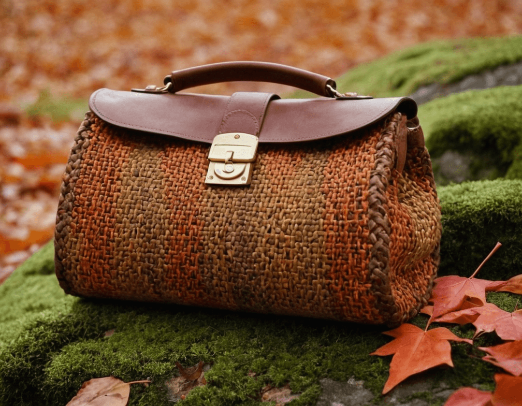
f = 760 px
### Estimate the distance that separates the orange fallen leaf @ (416, 352) and the leather top handle @ (251, 76). Report lengths in cm.
28.1 cm

### How far from the camera would you say the orange fallen leaf @ (416, 352) is in cm?
55.6 cm

### is the leather top handle closer than 37 cm to the camera
Answer yes or no.
No

### From where this photo was taken, how far away is the metal clasp plate in cm?
62.7 cm

### I'd like the distance from the camera to the braided woven trim @ (409, 237). Report lengths in cm.
60.7 cm

### How far away does the spot at (359, 265) sit from the point where this was shot in cm?
57.7 cm

### How far is the spot at (210, 236) from where the picture was taken in cm?
61.2 cm

